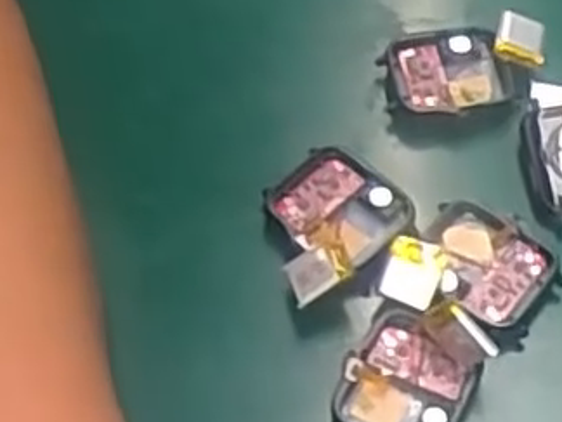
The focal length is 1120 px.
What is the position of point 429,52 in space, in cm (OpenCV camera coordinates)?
(5.3, -5.7, 40.0)

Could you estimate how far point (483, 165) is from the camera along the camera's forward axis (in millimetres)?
402

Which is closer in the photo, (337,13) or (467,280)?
(467,280)

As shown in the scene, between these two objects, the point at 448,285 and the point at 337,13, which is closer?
the point at 448,285

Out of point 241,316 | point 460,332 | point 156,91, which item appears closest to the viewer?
point 460,332

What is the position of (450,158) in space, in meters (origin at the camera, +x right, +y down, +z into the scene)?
(0.061, -0.019, 0.402)

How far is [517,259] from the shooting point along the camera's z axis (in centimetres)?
35.4

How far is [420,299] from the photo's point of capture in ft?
1.129

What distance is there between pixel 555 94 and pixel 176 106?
13.4cm

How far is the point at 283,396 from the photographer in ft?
1.172

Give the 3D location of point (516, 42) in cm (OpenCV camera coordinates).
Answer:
(8.5, -6.1, 39.6)

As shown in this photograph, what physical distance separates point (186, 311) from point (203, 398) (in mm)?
30

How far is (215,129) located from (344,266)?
78 mm

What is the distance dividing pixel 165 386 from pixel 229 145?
0.091 meters

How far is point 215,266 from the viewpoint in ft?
1.225

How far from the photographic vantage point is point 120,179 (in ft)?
1.261

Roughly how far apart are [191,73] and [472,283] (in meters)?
0.132

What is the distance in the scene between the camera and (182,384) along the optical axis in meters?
0.352

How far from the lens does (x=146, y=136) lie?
396 millimetres

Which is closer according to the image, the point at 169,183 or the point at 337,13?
the point at 169,183

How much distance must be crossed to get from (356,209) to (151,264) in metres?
0.069

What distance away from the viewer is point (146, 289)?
1.202 ft

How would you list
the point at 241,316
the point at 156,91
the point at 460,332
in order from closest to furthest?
the point at 460,332
the point at 241,316
the point at 156,91
